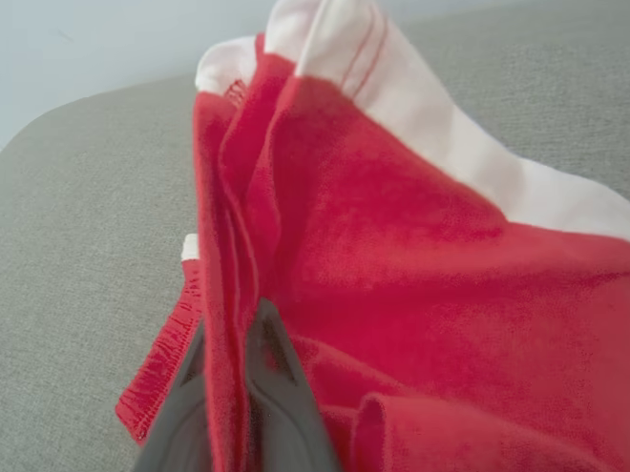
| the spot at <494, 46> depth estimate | 30.1 cm |
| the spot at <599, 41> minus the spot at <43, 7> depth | -34.2 cm |
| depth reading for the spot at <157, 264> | 27.5 cm |
